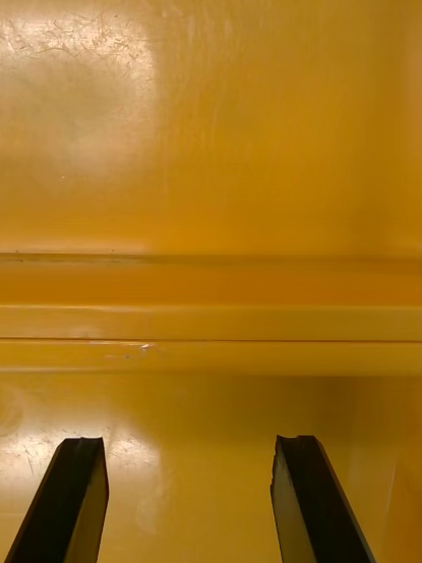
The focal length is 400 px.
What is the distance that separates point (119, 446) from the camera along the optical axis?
0.249 meters

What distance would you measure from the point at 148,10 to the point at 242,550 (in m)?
0.329

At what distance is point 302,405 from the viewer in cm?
24.8

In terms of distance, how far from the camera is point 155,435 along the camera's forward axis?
0.814 ft

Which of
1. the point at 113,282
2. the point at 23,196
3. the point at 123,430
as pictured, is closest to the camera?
the point at 113,282

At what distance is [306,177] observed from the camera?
210 mm

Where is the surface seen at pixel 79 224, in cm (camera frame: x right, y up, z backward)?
(-7.0, 3.0, -20.9)

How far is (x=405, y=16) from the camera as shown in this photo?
19.0 cm

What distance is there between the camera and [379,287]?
184 millimetres

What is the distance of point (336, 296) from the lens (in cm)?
17.2

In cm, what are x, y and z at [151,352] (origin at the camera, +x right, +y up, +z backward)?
(-2.4, -2.9, -16.3)

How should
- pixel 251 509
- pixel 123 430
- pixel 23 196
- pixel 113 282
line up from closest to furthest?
pixel 113 282 → pixel 23 196 → pixel 123 430 → pixel 251 509

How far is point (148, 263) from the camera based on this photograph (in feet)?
0.693

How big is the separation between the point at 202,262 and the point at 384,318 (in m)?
0.093

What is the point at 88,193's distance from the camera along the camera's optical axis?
0.205 meters

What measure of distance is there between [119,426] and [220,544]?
112mm

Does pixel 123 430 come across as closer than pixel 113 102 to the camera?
No

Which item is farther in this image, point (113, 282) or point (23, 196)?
point (23, 196)

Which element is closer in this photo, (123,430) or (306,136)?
(306,136)

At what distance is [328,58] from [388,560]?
0.312m

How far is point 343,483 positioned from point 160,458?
0.119m

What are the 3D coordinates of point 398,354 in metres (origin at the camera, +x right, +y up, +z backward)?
(0.077, -0.030, -0.169)

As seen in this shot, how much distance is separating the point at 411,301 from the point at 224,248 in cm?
9.4
